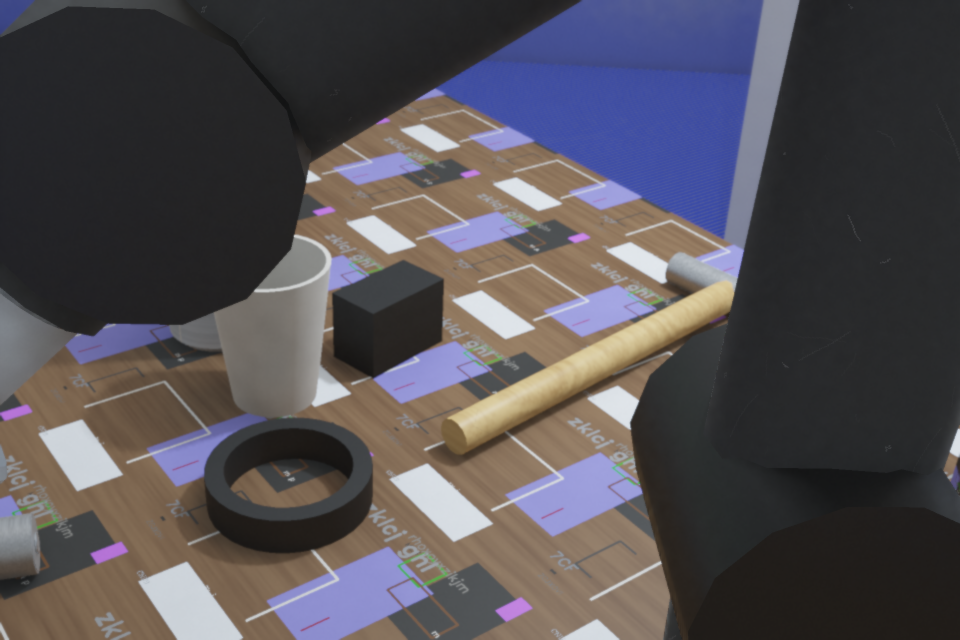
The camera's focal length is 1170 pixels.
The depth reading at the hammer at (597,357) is 31.8 inches.
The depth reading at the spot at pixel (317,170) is 44.2 inches.
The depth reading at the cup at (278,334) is 28.8 inches.
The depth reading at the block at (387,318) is 31.6 inches.
